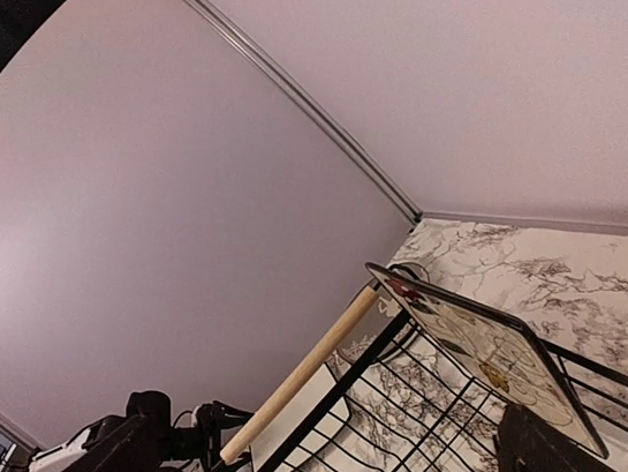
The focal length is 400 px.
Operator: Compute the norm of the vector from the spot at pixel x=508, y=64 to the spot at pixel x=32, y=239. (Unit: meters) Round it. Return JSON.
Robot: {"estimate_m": 0.89}
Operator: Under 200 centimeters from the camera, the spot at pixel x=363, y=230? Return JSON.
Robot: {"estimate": true}
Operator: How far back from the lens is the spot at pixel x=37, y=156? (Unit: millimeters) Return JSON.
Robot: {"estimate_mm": 682}
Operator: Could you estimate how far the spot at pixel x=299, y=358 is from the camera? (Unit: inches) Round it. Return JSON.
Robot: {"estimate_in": 35}
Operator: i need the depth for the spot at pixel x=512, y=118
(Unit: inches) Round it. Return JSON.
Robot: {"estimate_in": 18}
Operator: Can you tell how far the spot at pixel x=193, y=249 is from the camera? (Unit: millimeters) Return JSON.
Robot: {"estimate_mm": 800}
